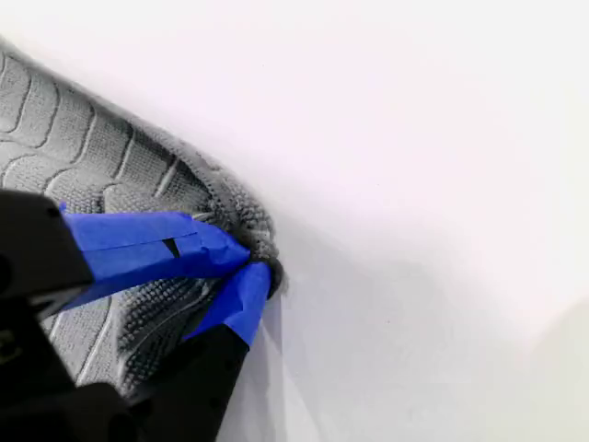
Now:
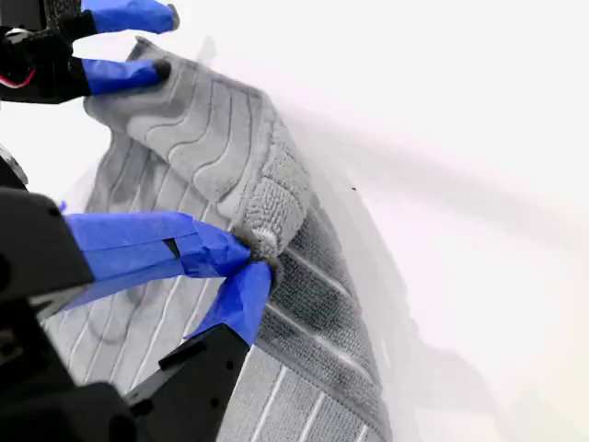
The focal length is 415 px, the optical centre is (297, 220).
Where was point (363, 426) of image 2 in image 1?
out of view
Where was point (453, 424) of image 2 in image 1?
out of view
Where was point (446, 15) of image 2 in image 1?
out of view
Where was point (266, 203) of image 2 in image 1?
moved
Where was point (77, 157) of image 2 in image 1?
out of view
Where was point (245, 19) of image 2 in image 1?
out of view
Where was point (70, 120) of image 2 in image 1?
out of view
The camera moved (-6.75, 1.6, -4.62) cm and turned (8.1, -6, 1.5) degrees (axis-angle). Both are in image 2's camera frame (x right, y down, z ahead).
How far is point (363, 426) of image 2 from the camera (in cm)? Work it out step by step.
Same point in image 1: out of view, so can't triangulate
Depth ≈ 17.0 cm
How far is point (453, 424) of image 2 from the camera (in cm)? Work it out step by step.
Same point in image 1: out of view, so can't triangulate
Depth ≈ 16.7 cm
